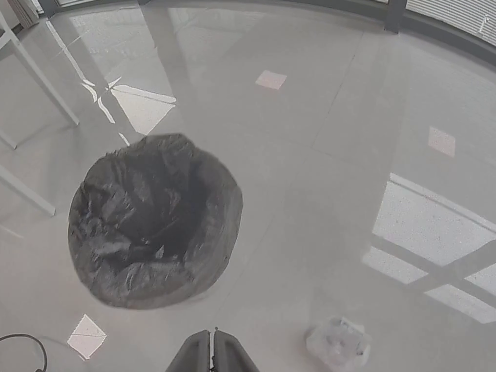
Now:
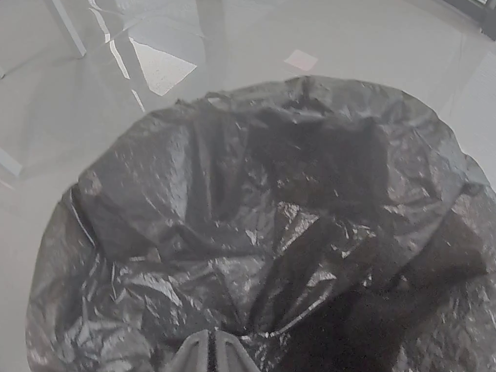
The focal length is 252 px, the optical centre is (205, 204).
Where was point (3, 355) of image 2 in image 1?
[39, 321]
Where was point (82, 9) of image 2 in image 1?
[66, 82]
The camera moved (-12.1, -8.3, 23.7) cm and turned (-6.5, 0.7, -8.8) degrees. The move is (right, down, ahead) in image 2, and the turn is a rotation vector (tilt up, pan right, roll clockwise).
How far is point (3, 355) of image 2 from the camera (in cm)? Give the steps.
Match in image 1: (39, 321)
Lens distortion: too large to triangulate
Depth: about 30.2 cm
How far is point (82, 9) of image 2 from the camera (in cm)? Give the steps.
Match in image 1: (66, 82)
Lens distortion: too large to triangulate
Depth: about 72.8 cm
